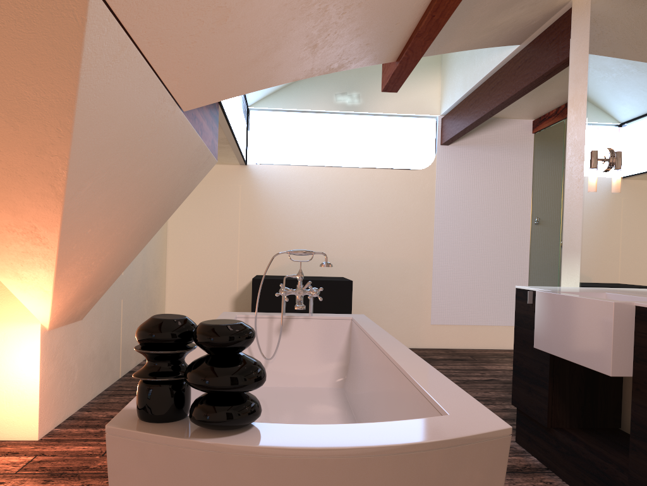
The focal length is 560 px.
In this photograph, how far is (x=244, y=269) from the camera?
5903 millimetres

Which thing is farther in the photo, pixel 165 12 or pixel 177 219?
pixel 177 219

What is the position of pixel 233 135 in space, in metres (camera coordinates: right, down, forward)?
(-0.71, -1.02, 4.43)

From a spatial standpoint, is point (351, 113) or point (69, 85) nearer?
point (69, 85)

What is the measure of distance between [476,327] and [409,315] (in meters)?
0.76

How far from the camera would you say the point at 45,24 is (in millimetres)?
1290

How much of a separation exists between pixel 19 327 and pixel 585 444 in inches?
108

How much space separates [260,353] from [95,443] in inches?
37.2

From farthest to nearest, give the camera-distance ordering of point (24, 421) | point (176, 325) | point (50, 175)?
1. point (24, 421)
2. point (50, 175)
3. point (176, 325)

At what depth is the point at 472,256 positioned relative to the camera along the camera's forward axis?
607 cm

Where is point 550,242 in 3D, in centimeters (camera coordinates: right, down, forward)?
(229, -23, 564)

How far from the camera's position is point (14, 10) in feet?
4.13

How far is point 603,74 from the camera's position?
291cm

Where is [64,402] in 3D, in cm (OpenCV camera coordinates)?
(-149, 78, 321)

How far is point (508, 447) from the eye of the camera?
1.14 metres

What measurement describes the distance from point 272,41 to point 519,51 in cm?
278

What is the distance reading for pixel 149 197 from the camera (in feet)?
9.01

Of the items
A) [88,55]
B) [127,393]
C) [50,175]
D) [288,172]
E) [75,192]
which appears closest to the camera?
[88,55]

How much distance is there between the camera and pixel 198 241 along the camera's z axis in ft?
19.2

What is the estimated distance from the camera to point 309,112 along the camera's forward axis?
235 inches

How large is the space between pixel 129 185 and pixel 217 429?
5.22 ft

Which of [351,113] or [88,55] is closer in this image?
[88,55]

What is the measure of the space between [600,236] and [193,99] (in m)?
2.11
